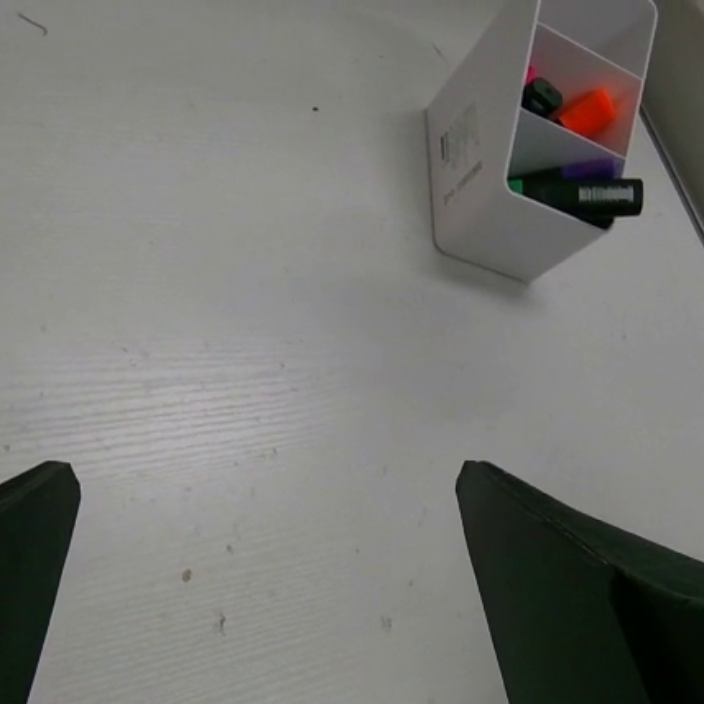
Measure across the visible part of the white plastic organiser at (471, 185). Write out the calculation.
Actual size: about 13.9 cm
Opposite edges: (437, 99), (627, 151)
Size in the image = sqrt((627 - 437)^2 + (151 - 99)^2) = 197 px
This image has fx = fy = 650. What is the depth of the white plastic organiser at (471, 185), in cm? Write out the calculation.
Distance from the camera = focal length * actual size / size in the image = 650 * 13.9 / 197 = 45.9 cm
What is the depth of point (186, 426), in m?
0.322
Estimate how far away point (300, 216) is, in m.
0.405
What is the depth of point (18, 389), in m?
0.293
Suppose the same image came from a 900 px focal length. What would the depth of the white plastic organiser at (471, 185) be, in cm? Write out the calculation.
Distance from the camera = focal length * actual size / size in the image = 900 * 13.9 / 197 = 63.5 cm
